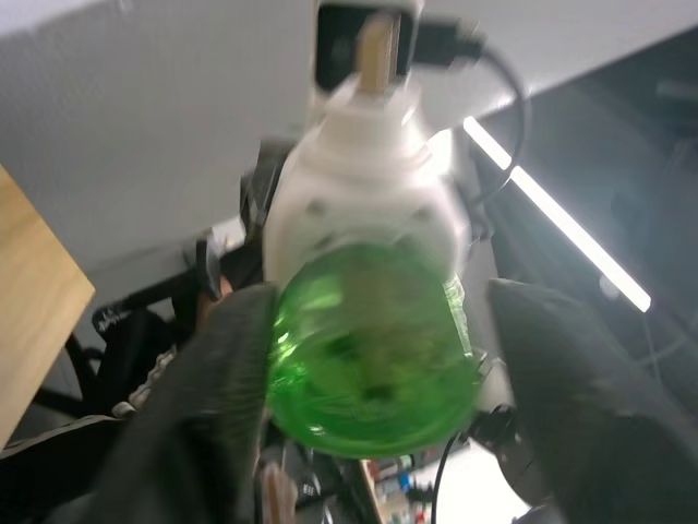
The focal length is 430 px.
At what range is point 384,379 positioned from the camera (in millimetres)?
97

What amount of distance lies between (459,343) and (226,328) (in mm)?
52

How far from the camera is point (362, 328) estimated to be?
3.79 inches

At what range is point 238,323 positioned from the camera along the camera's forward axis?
8.3cm

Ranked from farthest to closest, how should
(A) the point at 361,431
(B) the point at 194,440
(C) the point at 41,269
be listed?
(C) the point at 41,269 > (A) the point at 361,431 > (B) the point at 194,440

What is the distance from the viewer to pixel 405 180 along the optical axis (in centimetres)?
10.8

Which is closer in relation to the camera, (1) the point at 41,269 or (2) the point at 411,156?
(2) the point at 411,156

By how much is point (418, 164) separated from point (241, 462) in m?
0.078

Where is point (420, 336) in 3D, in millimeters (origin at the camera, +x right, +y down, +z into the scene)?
(17, 17, 98)

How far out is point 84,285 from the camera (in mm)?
585

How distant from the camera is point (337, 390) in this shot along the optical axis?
9.8 cm

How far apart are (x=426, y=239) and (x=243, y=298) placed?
0.159 ft

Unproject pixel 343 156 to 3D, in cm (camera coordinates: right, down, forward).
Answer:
(0.0, -2.6, 10.7)

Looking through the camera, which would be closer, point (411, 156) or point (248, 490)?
point (248, 490)

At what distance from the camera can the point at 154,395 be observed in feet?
0.224

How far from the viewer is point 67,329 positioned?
1.683 feet

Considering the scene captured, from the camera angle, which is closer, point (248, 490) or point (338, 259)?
point (248, 490)

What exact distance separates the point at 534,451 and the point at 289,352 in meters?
0.053

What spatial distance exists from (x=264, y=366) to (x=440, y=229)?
0.056 metres

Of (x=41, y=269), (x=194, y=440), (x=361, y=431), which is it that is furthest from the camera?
(x=41, y=269)

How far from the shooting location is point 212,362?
2.84 inches

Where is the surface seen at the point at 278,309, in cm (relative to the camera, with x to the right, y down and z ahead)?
(-1.5, 1.1, 10.0)
